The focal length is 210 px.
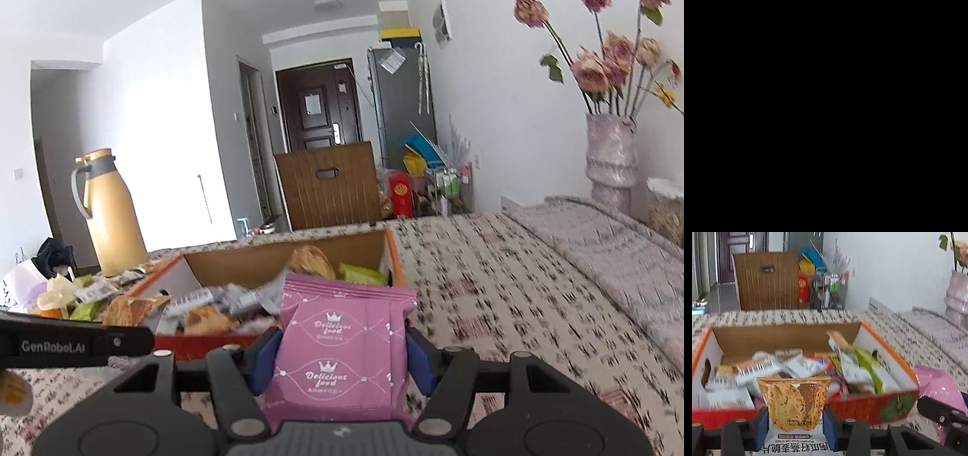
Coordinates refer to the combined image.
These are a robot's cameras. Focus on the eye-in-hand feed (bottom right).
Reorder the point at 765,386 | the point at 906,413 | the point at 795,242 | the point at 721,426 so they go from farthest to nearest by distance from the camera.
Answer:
the point at 795,242 > the point at 906,413 > the point at 721,426 > the point at 765,386

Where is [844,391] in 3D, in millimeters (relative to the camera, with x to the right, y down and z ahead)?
(21, 65, 284)

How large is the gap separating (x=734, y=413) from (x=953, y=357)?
0.565 m

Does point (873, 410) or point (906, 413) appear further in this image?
point (906, 413)

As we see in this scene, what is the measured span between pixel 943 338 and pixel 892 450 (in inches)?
26.54

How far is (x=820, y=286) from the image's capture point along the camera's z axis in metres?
2.254

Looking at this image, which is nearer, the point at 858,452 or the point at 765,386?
the point at 858,452

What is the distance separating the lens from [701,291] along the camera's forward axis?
3.069 metres

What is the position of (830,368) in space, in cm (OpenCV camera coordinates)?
(0.2, 3.9, 34.3)

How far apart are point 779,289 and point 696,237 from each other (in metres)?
2.833

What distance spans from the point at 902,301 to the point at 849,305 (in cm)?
85.5

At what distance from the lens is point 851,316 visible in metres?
0.707

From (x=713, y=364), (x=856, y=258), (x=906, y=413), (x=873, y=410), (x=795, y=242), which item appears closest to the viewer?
(x=873, y=410)

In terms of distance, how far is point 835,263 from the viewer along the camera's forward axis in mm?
2415

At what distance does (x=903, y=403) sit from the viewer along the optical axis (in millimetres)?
281

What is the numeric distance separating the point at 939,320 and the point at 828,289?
4.862ft

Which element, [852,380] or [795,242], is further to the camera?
[795,242]

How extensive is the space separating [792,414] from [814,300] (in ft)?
7.591

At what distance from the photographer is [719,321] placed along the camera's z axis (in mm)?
559

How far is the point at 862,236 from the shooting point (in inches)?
67.80

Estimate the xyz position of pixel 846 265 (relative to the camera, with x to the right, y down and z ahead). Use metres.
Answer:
(0.192, -0.847, 2.133)

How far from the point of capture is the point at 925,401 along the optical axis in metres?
0.174

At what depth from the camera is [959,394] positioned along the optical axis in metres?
0.192
